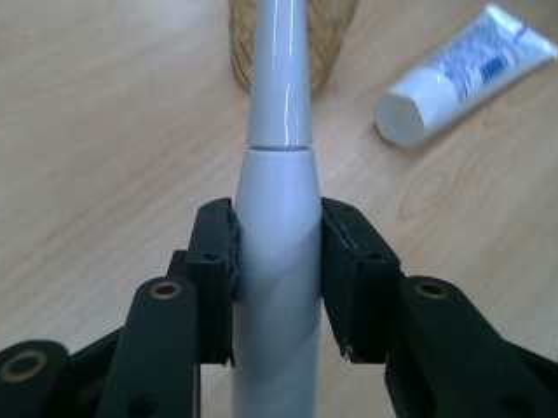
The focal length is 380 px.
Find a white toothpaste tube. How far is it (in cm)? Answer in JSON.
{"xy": [466, 74], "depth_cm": 23.0}
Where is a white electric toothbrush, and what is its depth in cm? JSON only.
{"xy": [276, 166], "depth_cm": 9.3}
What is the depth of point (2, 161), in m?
0.238
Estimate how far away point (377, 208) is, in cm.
22.9
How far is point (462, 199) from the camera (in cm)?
23.2
